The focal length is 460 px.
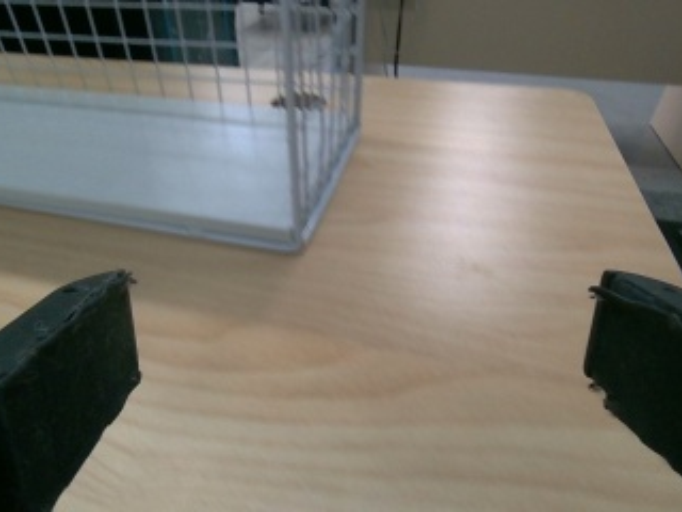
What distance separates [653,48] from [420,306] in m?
1.639

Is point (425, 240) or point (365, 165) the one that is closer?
point (425, 240)

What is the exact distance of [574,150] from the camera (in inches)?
13.31

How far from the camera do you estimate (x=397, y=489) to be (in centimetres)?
15.3

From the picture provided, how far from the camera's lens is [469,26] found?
142.6 cm

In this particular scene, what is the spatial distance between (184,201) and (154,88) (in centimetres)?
20.7

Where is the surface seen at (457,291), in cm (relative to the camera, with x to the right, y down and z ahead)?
(5.5, 1.7, 22.5)

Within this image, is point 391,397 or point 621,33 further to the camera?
point 621,33

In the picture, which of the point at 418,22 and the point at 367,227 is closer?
the point at 367,227

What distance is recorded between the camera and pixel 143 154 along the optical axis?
1.026 feet

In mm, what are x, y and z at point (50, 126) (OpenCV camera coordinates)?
(-223, -99, 344)

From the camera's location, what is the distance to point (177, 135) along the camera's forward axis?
13.13 inches

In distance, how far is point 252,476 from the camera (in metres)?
0.156

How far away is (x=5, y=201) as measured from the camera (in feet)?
0.933

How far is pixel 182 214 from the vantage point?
0.838 feet

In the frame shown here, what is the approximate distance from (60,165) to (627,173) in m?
0.378

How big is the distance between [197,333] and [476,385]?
0.393 ft

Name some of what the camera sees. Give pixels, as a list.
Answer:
- rack (318,118)
